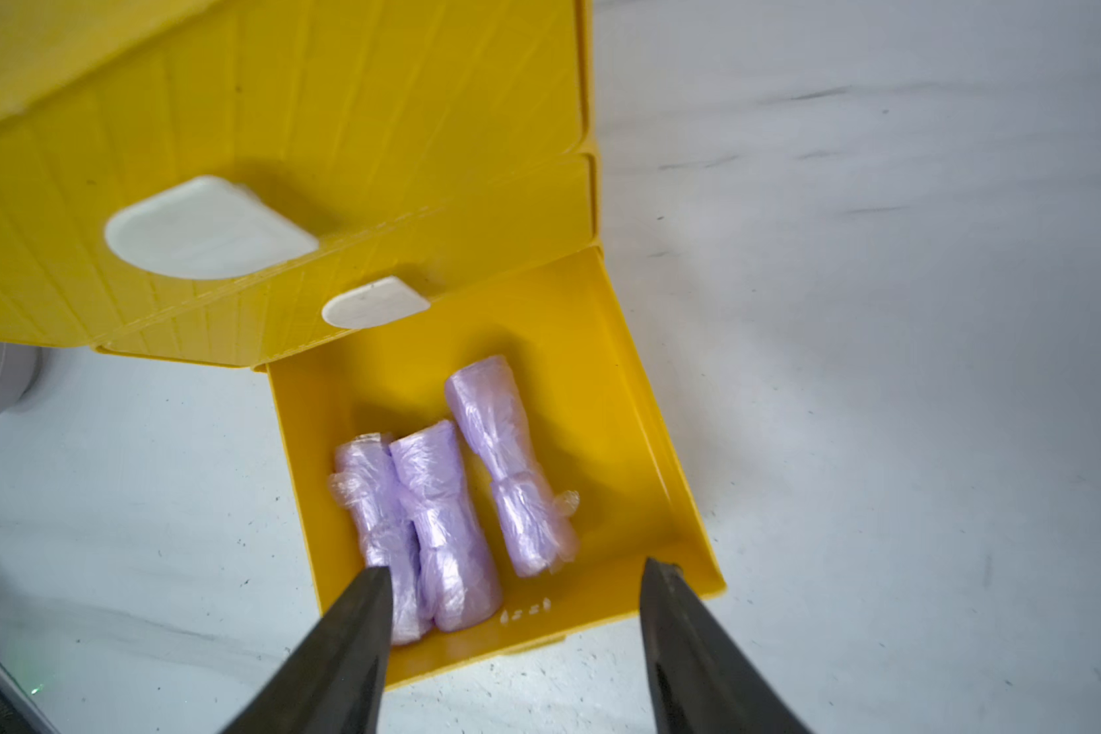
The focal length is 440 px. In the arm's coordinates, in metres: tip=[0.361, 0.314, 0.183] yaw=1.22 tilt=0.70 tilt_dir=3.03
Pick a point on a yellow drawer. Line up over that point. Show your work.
Yellow drawer: at (365, 383)
Where the gripper would land: (572, 501)
Offset right in the picture ~ -0.134 m
Offset up in the picture ~ 0.063 m
Picture right, in the arm's axes = (cos(yaw), sin(yaw)) = (cos(1.22), sin(1.22)) = (0.344, 0.939)
Picture up, in the arm's axes = (-sin(yaw), cos(yaw)) = (-0.939, 0.344)
Move = offset right * picture right + offset up * picture up = -0.134 * (0.344, 0.939) + 0.063 * (-0.939, 0.344) = (-0.105, -0.104) m
New position = tip + move = (0.361, 0.314) + (-0.105, -0.104) = (0.256, 0.210) m
Distance to move = sqrt((-0.105)**2 + (-0.104)**2) = 0.148 m
Lined up before moving (within 0.02 m)? 0.148 >= 0.02, so no
